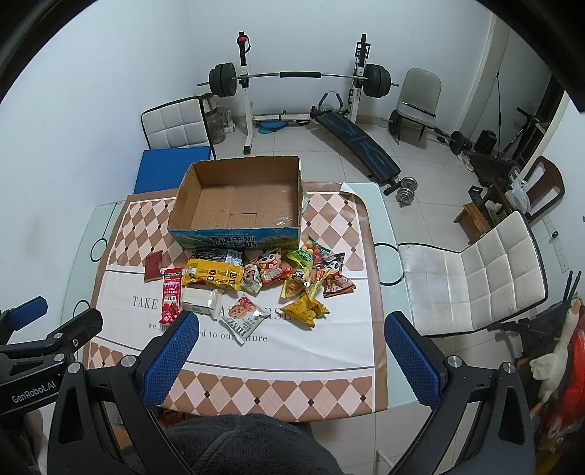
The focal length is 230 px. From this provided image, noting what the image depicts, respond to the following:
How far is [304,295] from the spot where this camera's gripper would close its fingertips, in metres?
0.35

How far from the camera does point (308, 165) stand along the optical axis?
1.67 metres

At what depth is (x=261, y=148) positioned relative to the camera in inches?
70.12

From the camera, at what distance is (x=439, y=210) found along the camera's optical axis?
1446mm

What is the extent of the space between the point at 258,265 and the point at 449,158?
2.33 m

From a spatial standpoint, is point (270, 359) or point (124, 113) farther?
point (124, 113)

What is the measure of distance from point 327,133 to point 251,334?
6.321ft

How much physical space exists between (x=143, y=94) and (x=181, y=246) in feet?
3.28

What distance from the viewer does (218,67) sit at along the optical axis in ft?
3.94

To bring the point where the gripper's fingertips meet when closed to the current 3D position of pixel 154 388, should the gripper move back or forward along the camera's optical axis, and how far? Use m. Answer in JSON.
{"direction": "back", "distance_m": 0.065}

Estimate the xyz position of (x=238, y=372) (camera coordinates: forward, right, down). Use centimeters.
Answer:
(39.3, -10.8, 25.7)

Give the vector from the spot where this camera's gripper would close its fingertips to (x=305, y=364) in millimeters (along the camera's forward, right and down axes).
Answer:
(275, 24, 200)

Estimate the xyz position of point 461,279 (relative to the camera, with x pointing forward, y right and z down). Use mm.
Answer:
(678, 645, 133)

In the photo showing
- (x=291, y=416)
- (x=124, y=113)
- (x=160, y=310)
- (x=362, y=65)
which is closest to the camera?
(x=291, y=416)

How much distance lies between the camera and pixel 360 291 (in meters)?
0.48

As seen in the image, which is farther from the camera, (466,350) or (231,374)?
(466,350)

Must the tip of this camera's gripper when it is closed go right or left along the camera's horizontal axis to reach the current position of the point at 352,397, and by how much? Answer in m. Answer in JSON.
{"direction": "right", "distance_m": 0.118}

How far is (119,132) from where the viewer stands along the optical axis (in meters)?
0.71

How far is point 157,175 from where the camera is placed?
94.2cm

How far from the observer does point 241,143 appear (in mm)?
1826

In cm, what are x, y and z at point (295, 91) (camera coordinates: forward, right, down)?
(166.3, 3.2, -134.9)

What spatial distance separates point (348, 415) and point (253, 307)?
1.008ft

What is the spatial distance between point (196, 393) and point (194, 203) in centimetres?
48.5

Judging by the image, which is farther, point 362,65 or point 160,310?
point 362,65

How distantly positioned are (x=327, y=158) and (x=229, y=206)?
1348 mm

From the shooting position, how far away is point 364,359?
0.40m

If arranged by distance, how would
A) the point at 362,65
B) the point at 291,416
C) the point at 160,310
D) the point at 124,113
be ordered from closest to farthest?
the point at 291,416
the point at 160,310
the point at 124,113
the point at 362,65
